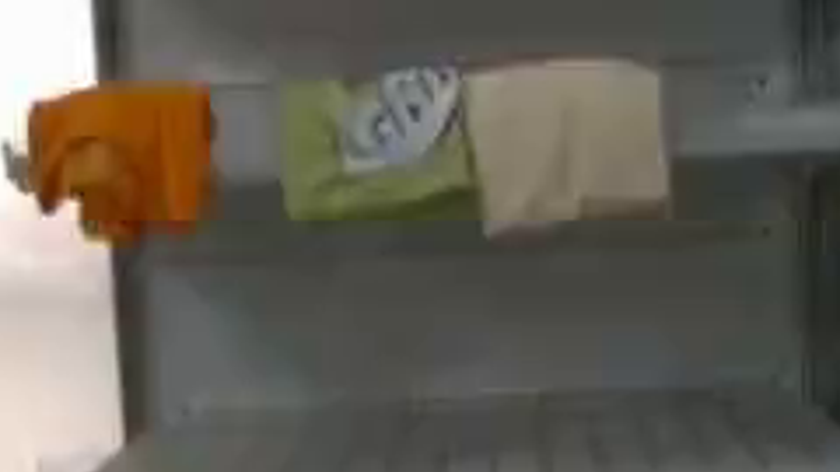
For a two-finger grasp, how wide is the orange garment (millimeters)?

~184 mm

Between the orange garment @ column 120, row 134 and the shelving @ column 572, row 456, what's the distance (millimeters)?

~576 mm

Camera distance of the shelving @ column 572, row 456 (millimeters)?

~1266 mm

